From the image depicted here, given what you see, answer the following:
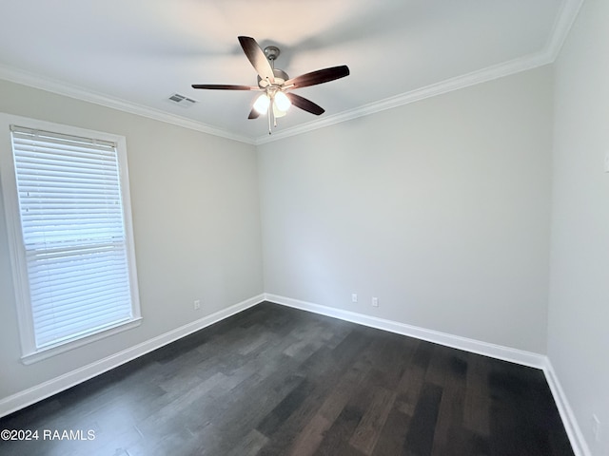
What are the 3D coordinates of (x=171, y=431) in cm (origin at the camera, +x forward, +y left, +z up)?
(175, 93, -143)

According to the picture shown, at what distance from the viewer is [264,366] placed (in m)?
2.47

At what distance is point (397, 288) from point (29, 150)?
148 inches

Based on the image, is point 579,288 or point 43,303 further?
point 43,303

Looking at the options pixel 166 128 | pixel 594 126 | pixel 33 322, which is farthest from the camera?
pixel 166 128

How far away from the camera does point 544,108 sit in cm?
210

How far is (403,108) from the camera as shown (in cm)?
277

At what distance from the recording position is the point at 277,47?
1846mm

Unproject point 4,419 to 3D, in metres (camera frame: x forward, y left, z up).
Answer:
(1.89, 2.27, -1.45)

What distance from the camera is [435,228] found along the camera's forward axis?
8.79 feet

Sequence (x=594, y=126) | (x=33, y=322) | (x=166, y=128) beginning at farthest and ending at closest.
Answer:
1. (x=166, y=128)
2. (x=33, y=322)
3. (x=594, y=126)

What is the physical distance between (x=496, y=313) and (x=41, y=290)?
4100 millimetres

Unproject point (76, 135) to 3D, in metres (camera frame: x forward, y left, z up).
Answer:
(2.30, 2.09, 0.85)

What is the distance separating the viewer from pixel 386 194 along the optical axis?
2965mm

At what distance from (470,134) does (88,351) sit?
13.9ft

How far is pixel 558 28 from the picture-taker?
1738mm

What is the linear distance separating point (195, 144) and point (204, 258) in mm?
1507

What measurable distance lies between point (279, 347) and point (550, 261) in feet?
8.81

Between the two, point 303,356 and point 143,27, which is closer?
point 143,27

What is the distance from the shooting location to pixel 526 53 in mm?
2045

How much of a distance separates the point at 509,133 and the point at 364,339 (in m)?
2.52

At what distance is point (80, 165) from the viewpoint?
2.32m

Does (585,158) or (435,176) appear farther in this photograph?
(435,176)
